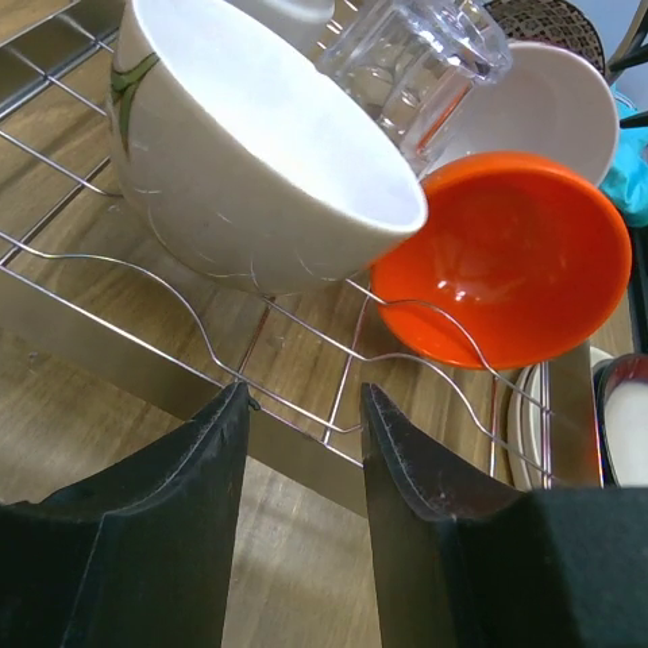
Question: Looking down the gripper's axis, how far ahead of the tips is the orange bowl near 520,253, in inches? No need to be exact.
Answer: ~4 in.

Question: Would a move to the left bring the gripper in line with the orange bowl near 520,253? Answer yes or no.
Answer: No.

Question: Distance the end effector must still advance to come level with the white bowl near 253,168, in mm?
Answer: ~34 mm.

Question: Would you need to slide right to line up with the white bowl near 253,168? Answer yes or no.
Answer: No.

